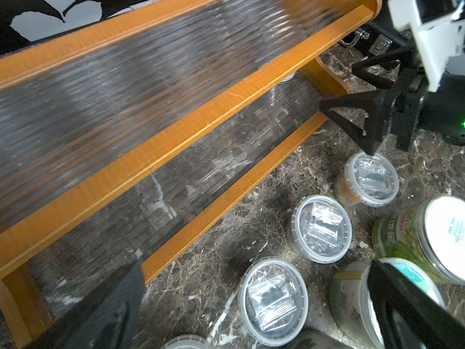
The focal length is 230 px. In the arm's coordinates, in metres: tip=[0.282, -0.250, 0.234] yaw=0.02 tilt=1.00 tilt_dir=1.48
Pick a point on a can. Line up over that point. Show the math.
Can: at (440, 234)
Going straight down, the gripper lands at: (227, 281)
Offset right in the picture ≈ 0.217 m
Offset up in the picture ≈ 0.039 m
Picture right, in the arm's axes = (cos(yaw), sin(yaw)) = (cos(0.02), sin(0.02)) = (1.000, 0.020)
Picture up, in the arm's axes = (-sin(yaw), cos(yaw)) = (-0.020, 1.000)
Move = offset right × picture right + offset up × picture up = 0.217 × (1.000, 0.020) + 0.039 × (-0.020, 1.000) = (0.216, 0.043) m
Target = tip + move = (0.282, -0.250) + (0.216, 0.043) = (0.498, -0.207) m
Length of the move = √(0.216² + 0.043²) = 0.220 m
Lined up before moving (within 0.02 m)? 0.220 ≥ 0.02, so no
